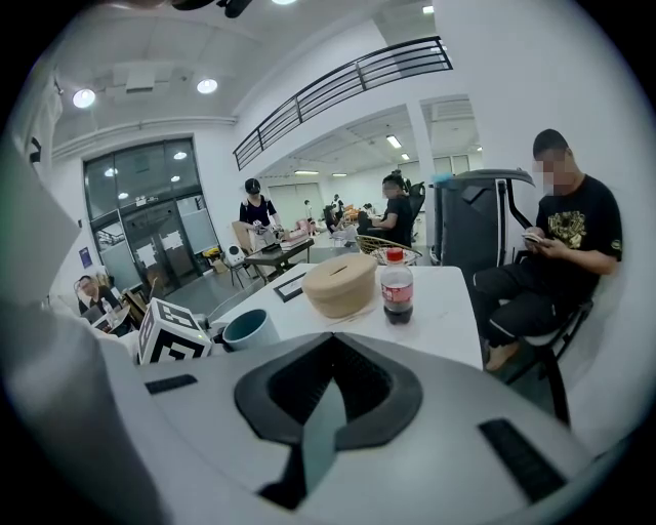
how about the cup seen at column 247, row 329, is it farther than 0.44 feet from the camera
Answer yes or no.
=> yes
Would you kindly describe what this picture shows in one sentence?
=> A wide-angle view from a gripper shows a white table with a tan container, a bottle and a cup on it, in a bright, high-ceilinged room where several people are sitting or standing.
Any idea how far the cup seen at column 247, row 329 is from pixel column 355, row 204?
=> Approximately 19.6 feet.
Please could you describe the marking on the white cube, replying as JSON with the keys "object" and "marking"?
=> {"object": "white cube", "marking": "black blocky pattern resembling a fiducial marker"}
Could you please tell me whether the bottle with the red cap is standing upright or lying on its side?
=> The bottle is standing upright.
